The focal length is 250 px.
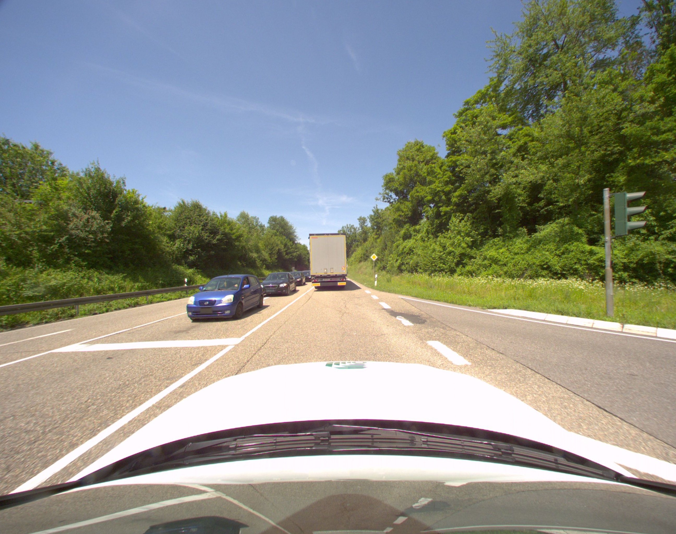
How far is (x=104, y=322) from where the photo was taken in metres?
9.06

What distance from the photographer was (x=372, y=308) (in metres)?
9.89

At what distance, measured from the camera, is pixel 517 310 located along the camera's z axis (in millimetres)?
8267

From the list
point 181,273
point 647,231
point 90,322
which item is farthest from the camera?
point 181,273

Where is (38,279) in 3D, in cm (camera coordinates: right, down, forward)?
(-1434, 63, 1195)

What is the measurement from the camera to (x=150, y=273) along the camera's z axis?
729 inches

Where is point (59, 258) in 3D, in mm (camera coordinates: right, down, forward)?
(-16110, -392, 14408)

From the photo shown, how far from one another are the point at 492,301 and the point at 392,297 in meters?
4.72

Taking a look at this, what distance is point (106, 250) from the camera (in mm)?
16112

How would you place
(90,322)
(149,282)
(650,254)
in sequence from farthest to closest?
(149,282), (650,254), (90,322)

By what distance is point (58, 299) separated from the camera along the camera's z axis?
1162 cm

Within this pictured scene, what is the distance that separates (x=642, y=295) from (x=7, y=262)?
2691 cm

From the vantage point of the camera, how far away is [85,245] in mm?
15538

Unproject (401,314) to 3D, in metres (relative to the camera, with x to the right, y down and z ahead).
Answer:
(2.00, 1.65, 8.64)

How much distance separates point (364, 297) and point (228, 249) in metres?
24.4

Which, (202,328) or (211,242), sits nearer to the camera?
(202,328)

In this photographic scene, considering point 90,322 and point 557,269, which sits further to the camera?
point 557,269

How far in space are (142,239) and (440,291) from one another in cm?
2134

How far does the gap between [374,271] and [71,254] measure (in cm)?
3194

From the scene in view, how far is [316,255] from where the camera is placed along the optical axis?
17113 millimetres

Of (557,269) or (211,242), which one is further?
(211,242)

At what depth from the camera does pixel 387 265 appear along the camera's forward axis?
32.4 m

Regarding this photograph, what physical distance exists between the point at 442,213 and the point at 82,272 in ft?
93.1
